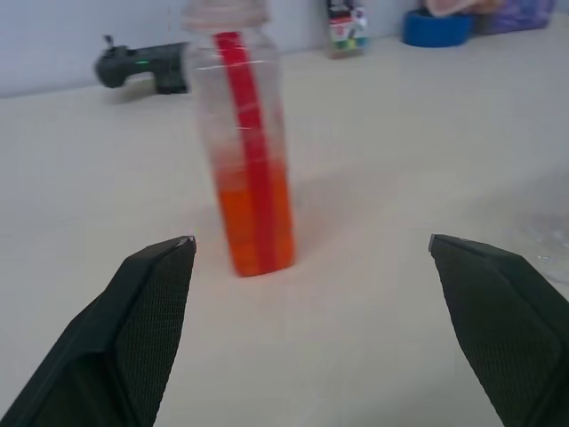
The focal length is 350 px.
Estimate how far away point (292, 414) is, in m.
0.154
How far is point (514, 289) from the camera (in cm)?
6.7
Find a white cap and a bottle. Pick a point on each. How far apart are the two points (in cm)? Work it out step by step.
White cap: at (204, 13), depth ≈ 14.6 cm
Bottle: at (229, 58), depth ≈ 14.8 cm
Gap in the image plane ≈ 2.1 cm
Depth gap = 14.8 − 14.6 = 0.2 cm
Distance = √(gap in the image plane² + depth gap²) = √(2.1² + 0.2²) = 2.1 cm
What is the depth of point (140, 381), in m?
0.066
